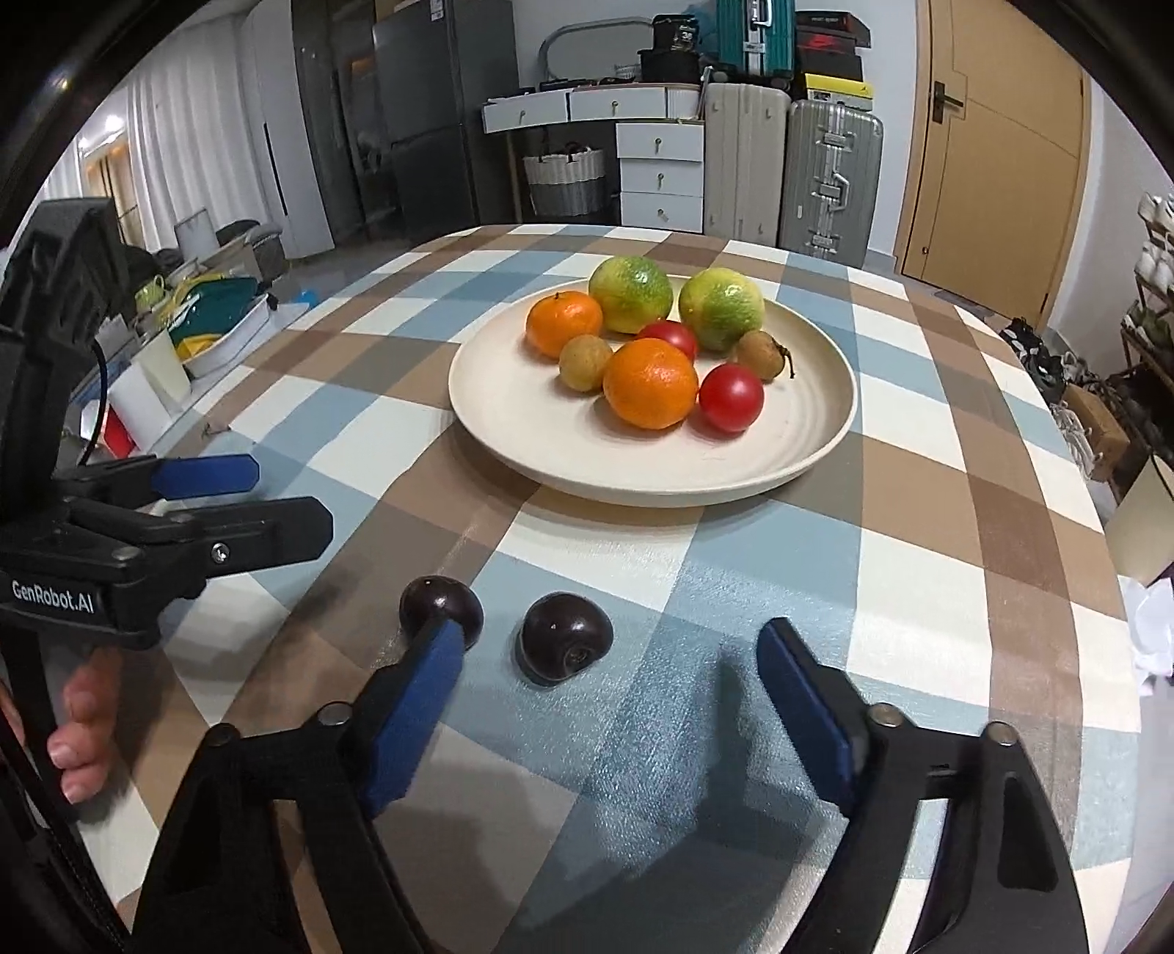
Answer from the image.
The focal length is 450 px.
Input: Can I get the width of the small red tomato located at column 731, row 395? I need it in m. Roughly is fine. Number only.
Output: 0.03
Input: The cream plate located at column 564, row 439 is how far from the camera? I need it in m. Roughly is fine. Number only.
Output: 0.20
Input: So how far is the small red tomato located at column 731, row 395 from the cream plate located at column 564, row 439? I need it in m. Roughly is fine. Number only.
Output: 0.08
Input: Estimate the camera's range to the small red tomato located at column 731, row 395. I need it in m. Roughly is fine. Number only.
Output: 0.18
